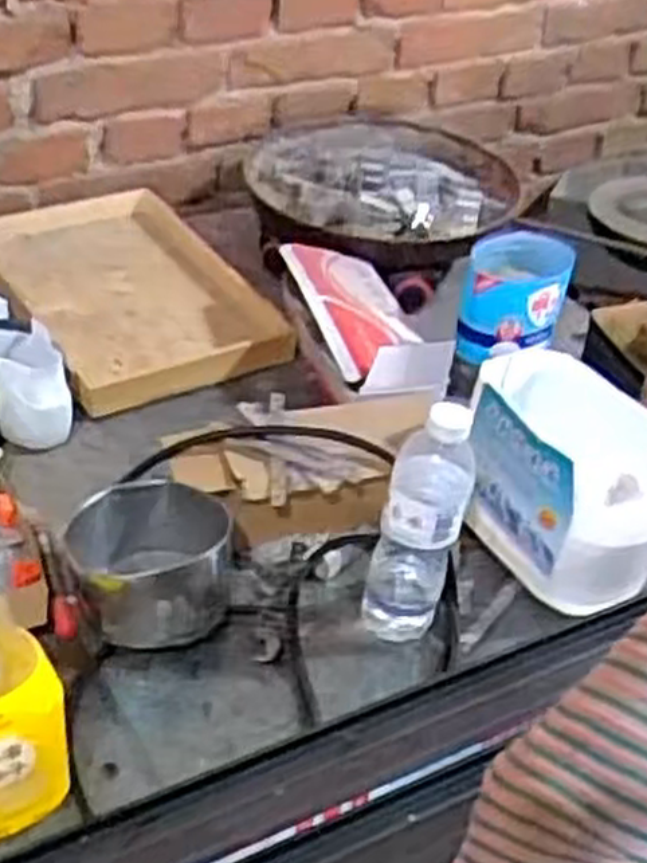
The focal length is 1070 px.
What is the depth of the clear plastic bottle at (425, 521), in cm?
83.9
